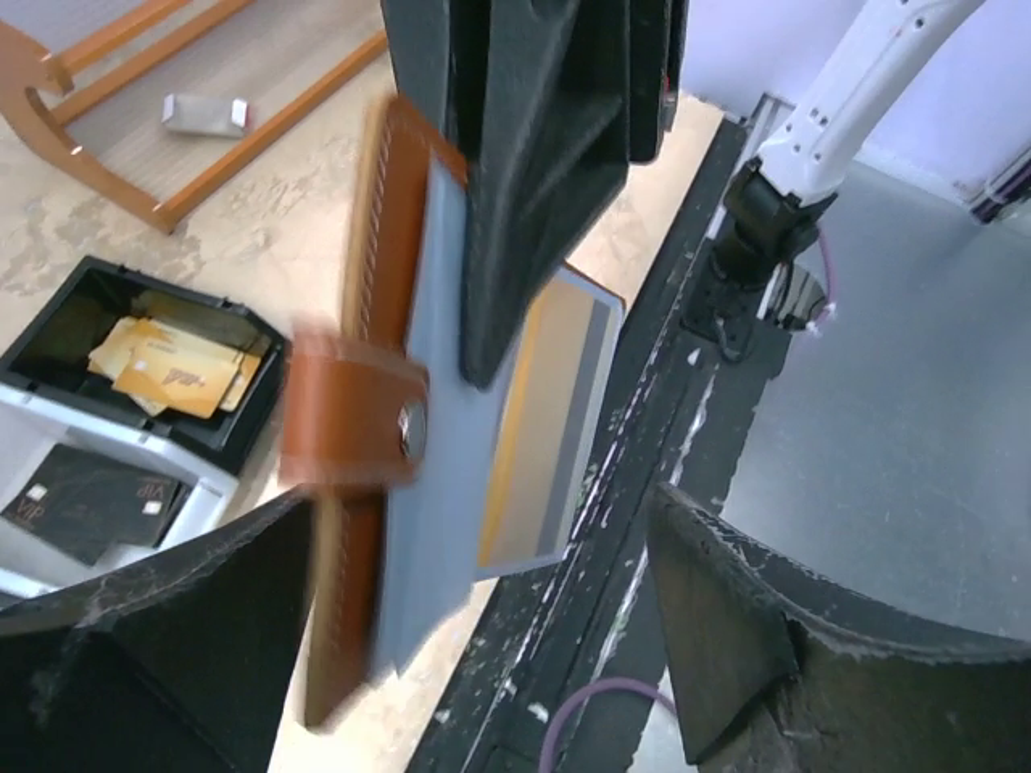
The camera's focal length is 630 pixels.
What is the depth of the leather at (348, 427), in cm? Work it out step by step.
Actual size ≈ 8.5 cm
Edge pixels: (312, 621), (410, 105)
Apparent size = √((410 - 312)² + (621 - 105)²) = 525 px
Distance from the camera = focal length · actual size / apparent size = 630 · 8.5 / 525 = 10.2 cm
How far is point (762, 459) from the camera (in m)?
0.58
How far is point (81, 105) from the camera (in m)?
0.65
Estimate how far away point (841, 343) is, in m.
0.65
